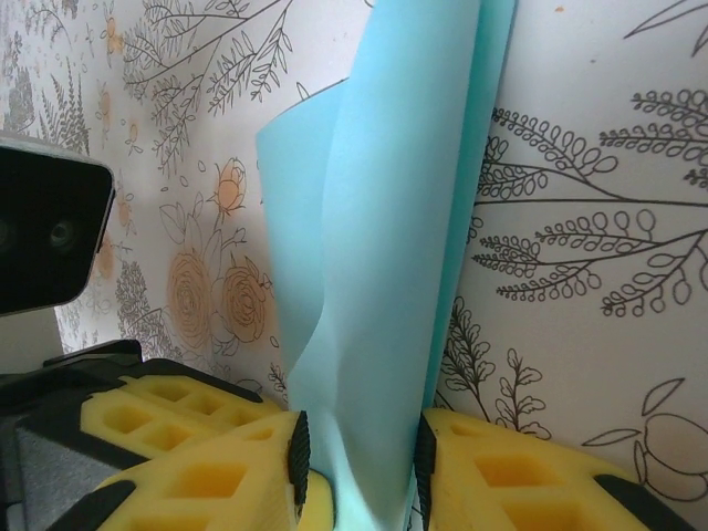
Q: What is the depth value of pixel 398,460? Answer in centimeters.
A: Around 9.3 centimeters.
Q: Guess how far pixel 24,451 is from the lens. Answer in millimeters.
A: Pixel 24,451 sits about 90 millimeters away.
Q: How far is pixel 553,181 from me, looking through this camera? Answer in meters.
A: Looks like 0.074 meters.
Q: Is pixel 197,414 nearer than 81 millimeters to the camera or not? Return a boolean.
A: False
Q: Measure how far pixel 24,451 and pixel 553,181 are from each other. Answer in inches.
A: It comes to 4.6 inches.
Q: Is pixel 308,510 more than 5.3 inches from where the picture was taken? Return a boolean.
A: False
